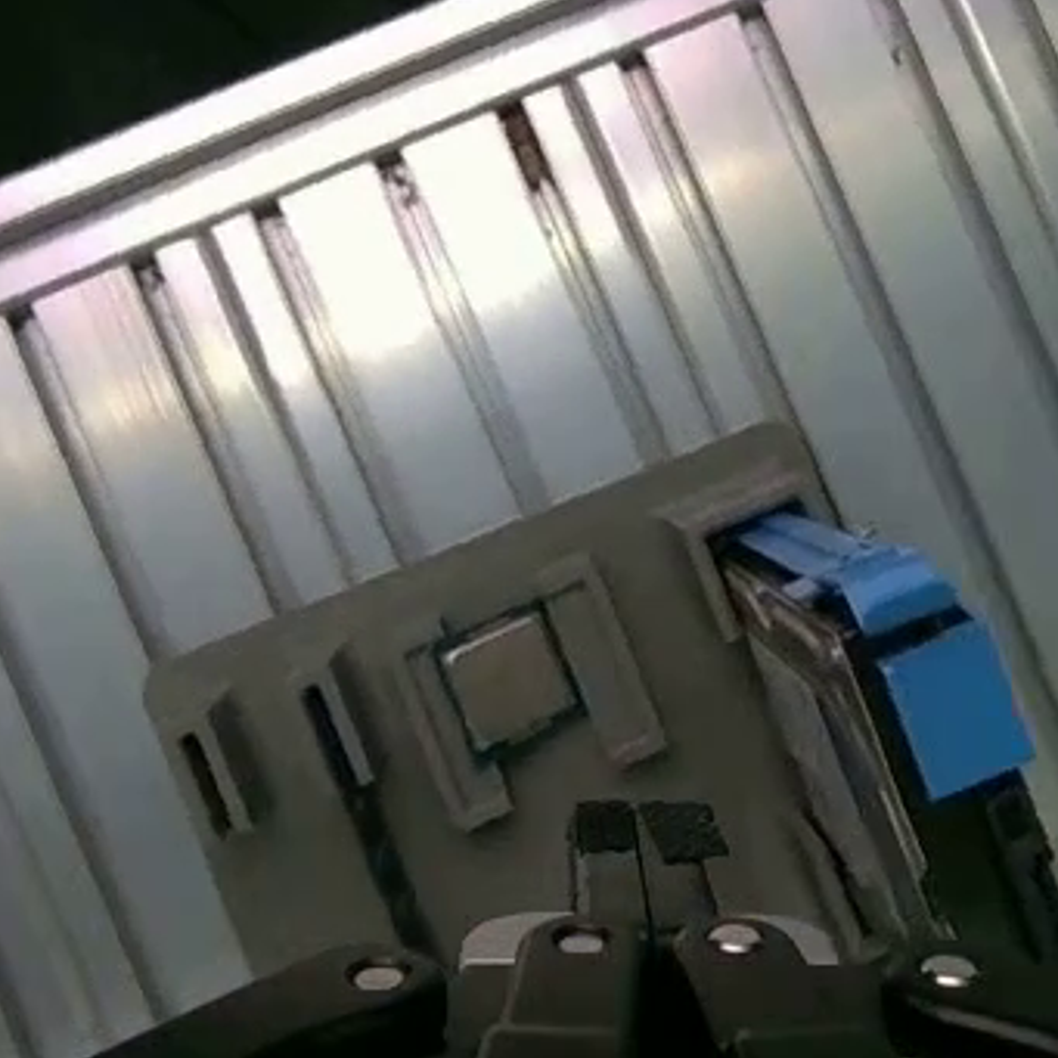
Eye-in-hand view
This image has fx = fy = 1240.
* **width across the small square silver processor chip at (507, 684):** 3.1 cm
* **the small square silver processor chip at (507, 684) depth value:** 35.2 cm
